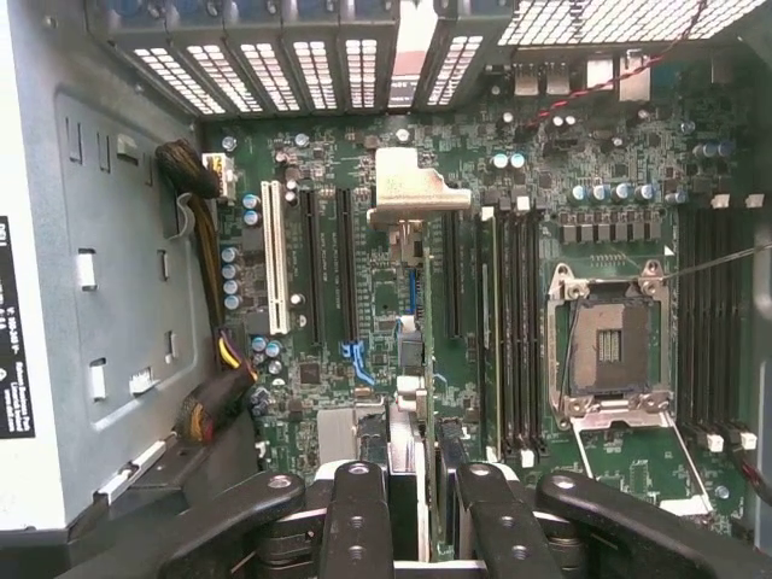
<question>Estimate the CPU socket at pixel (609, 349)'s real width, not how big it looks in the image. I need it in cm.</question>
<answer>My estimate is 7.7 cm.</answer>
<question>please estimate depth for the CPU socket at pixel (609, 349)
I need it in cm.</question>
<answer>Its depth is about 28.9 cm.</answer>
